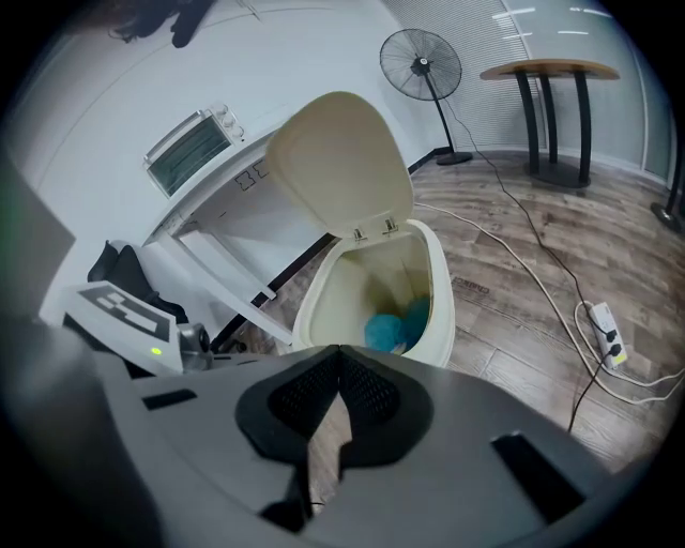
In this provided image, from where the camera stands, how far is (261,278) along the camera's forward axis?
3.674ft

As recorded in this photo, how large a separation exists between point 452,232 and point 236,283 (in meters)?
1.377

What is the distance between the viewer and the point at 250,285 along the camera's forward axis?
109.3cm

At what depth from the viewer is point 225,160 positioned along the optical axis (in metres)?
0.378

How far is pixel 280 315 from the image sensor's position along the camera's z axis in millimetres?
969

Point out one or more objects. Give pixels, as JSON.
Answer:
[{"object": "fan", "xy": [422, 67]}, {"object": "round table", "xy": [550, 72]}]

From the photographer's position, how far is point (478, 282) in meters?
0.482

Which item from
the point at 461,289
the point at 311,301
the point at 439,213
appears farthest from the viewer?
the point at 439,213

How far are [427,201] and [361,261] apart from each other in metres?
0.968

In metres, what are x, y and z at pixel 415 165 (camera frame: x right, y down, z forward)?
(0.831, -1.172, 1.544)

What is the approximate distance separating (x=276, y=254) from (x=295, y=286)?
275 mm

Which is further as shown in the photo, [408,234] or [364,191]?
[408,234]

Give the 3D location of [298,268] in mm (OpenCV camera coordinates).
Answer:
(-344, -10, 1242)

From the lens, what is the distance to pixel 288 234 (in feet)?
3.686

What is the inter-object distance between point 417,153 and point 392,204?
191.2 cm

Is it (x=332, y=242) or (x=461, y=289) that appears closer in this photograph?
(x=461, y=289)

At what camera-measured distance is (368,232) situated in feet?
1.015

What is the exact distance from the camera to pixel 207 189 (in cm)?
39.3
